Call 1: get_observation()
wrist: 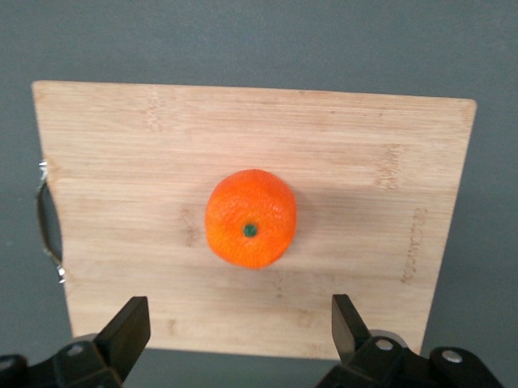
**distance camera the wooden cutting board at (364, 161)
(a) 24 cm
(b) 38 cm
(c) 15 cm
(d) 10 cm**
a

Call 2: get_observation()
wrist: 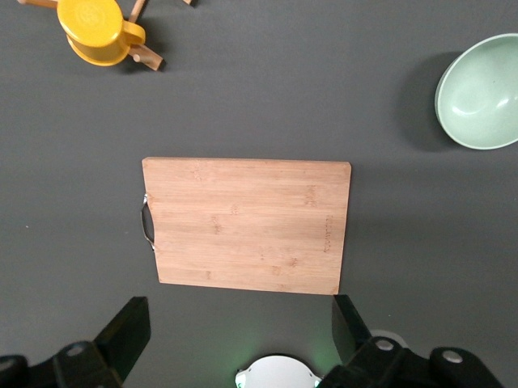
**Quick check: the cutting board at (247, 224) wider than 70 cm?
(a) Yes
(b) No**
b

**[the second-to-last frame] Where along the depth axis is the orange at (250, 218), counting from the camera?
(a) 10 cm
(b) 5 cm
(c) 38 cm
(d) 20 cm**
d

